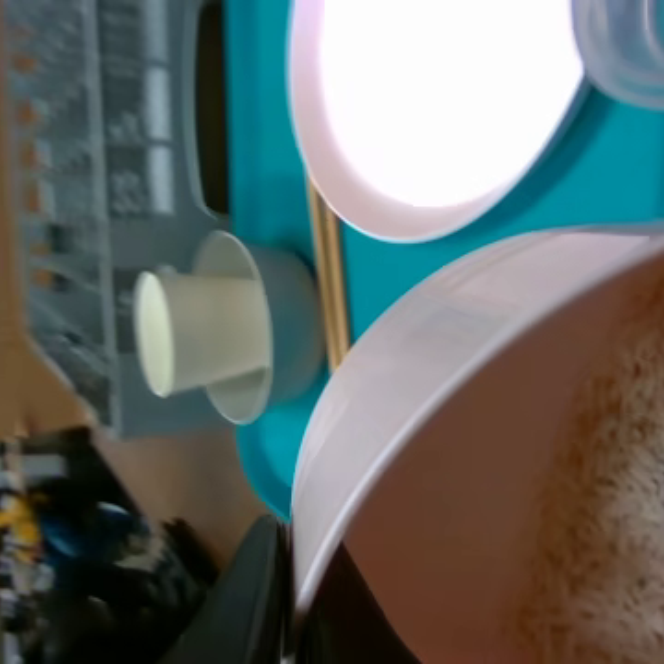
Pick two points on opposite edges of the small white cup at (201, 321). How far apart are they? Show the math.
Actual span ≈ 6.7 cm
Edges: (198, 274), (206, 385)
Span in pixels = sqrt((206 - 198)^2 + (385 - 274)^2) = 111 px
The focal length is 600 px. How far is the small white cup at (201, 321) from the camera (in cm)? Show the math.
Distance = focal length * actual span / span in pixels = 600 * 6.7 / 111 = 36.2 cm
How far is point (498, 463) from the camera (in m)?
0.129
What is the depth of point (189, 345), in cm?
34.7
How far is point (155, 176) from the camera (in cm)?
42.1
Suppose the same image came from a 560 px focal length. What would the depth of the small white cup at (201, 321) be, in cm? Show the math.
Distance = focal length * actual span / span in pixels = 560 * 6.7 / 111 = 33.8 cm
